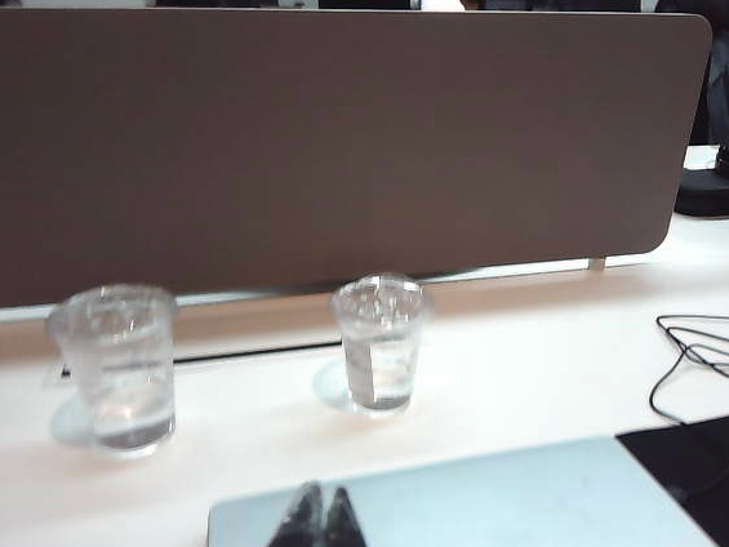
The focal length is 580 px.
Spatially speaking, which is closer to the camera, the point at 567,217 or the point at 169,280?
the point at 169,280

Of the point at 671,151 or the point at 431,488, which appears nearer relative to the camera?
the point at 431,488

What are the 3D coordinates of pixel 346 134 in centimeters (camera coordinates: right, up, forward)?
(-2.1, 16.5, 69.6)

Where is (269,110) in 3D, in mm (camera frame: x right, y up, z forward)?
(-108, 185, 667)

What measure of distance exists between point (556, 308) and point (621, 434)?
0.247 meters

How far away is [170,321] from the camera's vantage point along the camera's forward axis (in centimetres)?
48.0

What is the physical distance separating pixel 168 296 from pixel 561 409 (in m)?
0.373

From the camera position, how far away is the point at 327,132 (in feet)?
2.263

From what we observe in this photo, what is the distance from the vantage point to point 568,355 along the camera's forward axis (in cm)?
64.0

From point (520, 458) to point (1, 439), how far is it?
443mm

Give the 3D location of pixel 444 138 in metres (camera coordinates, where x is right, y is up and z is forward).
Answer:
(0.099, 0.167, 0.721)

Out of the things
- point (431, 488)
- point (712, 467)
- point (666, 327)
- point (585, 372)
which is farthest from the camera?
point (666, 327)

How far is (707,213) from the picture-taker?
1072 millimetres

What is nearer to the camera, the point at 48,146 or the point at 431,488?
the point at 431,488

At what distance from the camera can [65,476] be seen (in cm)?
48.0

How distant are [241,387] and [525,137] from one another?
0.461 meters

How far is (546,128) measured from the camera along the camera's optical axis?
0.741 m

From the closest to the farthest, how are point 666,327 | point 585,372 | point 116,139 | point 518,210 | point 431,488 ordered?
point 431,488, point 585,372, point 116,139, point 666,327, point 518,210

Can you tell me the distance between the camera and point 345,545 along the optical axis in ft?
0.272

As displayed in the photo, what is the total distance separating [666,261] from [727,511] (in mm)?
532

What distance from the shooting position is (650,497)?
1.389 feet

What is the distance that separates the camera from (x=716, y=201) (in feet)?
3.477

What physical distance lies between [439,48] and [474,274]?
0.317 metres
